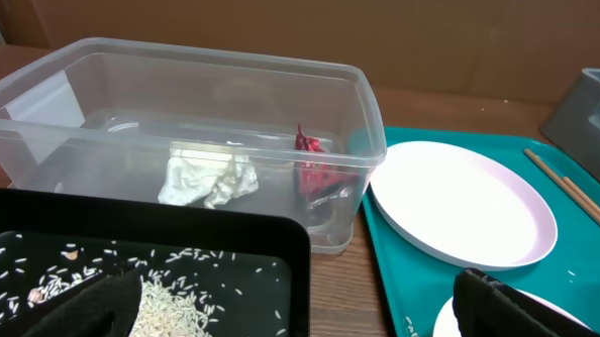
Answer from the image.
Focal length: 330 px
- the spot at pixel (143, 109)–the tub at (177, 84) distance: 2.4 inches.
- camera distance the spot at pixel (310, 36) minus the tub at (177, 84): 6.9 inches.
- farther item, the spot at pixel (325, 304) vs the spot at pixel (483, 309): The spot at pixel (325, 304).
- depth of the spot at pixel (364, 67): 23.2 inches.
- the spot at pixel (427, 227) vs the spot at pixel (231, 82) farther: The spot at pixel (231, 82).
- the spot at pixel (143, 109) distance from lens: 16.1 inches.
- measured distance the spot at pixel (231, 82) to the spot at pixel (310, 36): 9.4 inches.
